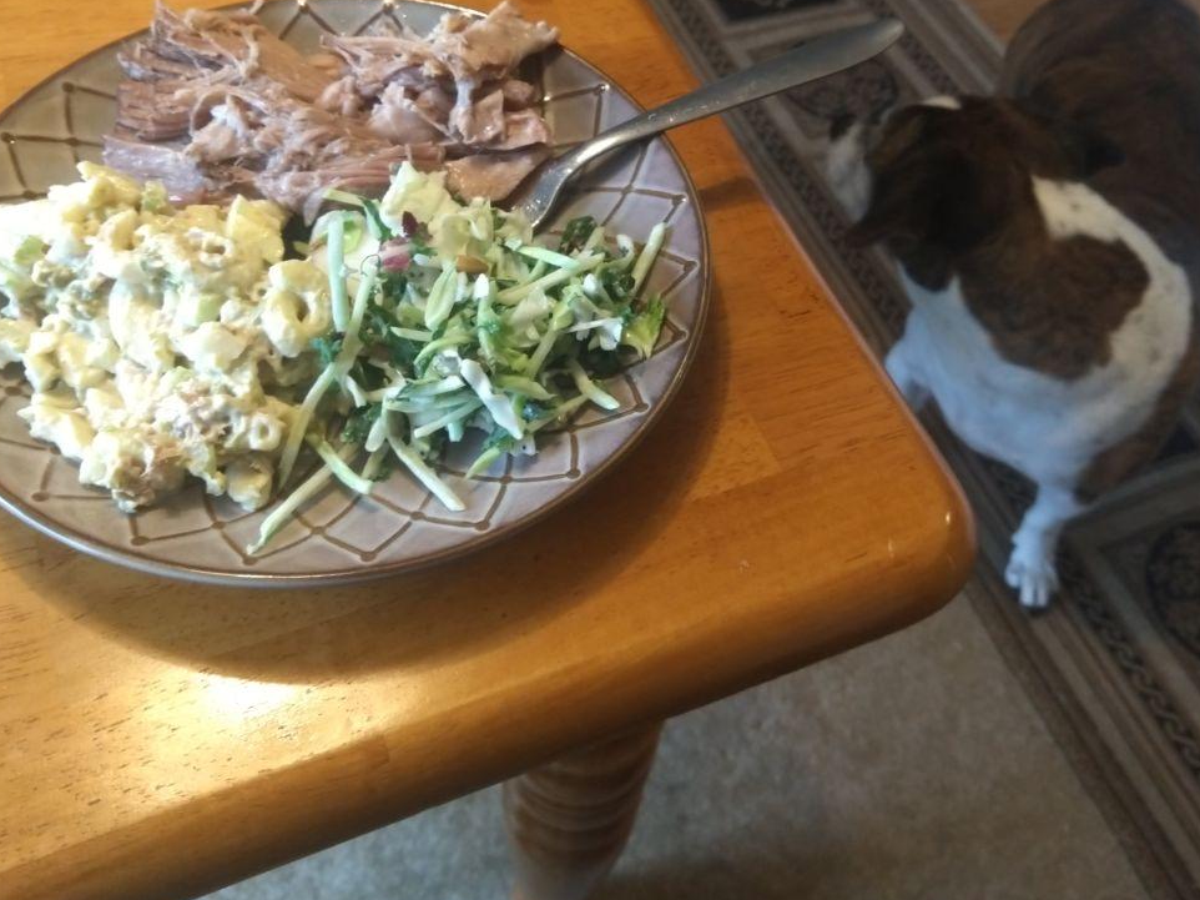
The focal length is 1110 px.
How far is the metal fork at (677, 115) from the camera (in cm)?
63.3
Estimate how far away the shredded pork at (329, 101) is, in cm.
63.6
